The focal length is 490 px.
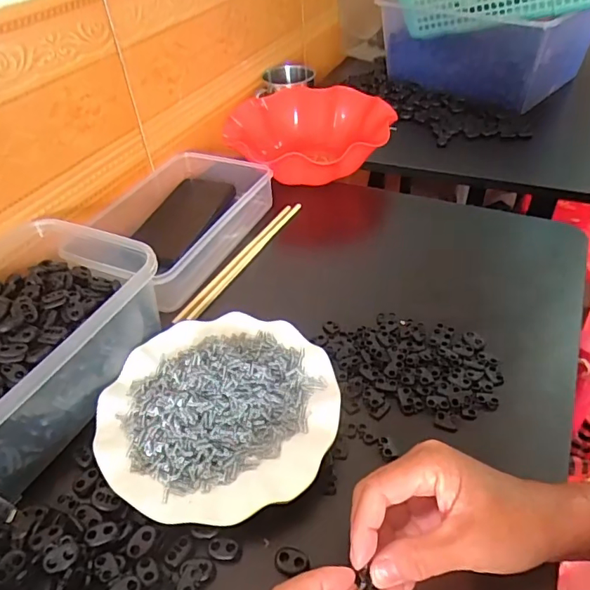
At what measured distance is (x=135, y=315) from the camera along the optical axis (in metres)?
0.445

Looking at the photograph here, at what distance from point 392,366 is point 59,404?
0.877 feet

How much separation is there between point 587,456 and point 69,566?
731 millimetres

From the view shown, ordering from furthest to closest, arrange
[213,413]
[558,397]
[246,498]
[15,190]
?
1. [15,190]
2. [558,397]
3. [213,413]
4. [246,498]

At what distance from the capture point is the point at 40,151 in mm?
480

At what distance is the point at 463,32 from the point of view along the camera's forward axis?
0.768 meters

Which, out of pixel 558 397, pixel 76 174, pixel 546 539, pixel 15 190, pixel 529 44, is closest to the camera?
pixel 546 539

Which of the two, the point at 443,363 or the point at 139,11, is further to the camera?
the point at 139,11

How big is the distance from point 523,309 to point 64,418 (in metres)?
0.405

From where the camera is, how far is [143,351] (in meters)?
0.432

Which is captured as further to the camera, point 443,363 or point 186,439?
point 443,363

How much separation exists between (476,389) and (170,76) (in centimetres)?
51.6

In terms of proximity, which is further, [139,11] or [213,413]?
[139,11]

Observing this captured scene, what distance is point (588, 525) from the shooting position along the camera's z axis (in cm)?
27.4

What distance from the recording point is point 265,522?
0.336 metres

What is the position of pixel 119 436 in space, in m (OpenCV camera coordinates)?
(-0.134, 0.108, 0.376)

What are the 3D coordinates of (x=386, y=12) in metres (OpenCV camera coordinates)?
(0.154, -0.474, 0.829)

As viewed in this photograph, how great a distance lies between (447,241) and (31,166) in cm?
44.9

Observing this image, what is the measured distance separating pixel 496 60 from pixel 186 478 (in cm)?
72.4

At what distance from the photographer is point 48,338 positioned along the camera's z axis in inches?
15.49

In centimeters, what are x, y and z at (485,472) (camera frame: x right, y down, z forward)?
(11.1, 10.3, 28.8)

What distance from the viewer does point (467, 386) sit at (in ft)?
1.318

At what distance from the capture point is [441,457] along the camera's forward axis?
28.7 cm
